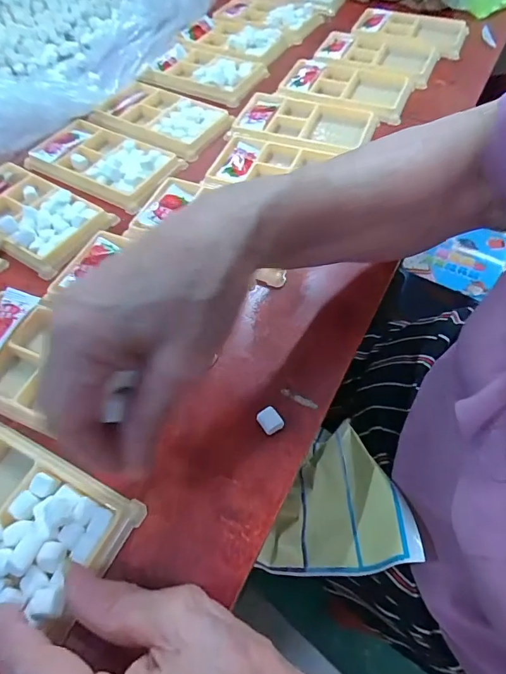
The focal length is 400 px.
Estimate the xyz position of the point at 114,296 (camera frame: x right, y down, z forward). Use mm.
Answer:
(-50, -15, 146)

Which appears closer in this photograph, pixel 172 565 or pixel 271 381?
pixel 172 565

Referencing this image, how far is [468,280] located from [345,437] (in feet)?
1.44

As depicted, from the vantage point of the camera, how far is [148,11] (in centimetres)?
47.6

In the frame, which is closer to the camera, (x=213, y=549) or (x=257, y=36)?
(x=213, y=549)

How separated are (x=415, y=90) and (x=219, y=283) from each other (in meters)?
0.43

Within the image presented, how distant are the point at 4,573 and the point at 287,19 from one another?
629 mm

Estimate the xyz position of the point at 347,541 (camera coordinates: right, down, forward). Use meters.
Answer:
(0.071, 0.154, 0.302)

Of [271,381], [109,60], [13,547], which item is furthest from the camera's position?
[109,60]

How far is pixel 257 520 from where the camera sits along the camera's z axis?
8.53 inches

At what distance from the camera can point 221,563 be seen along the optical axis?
0.20 meters

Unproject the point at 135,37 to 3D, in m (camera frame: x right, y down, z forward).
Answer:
(-0.136, -0.348, 0.468)

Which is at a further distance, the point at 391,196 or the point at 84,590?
the point at 391,196

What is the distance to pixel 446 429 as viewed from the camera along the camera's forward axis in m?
0.29

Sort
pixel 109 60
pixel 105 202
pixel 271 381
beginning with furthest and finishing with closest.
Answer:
pixel 109 60
pixel 105 202
pixel 271 381

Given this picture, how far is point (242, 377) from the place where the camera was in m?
0.26

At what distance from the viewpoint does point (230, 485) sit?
22.6 cm

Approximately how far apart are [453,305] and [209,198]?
607 mm

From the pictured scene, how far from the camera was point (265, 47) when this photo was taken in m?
0.48

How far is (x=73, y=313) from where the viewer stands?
0.469ft

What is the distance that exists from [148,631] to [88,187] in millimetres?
337

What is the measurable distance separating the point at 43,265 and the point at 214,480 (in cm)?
21.0

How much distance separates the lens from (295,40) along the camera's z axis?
50.8 cm
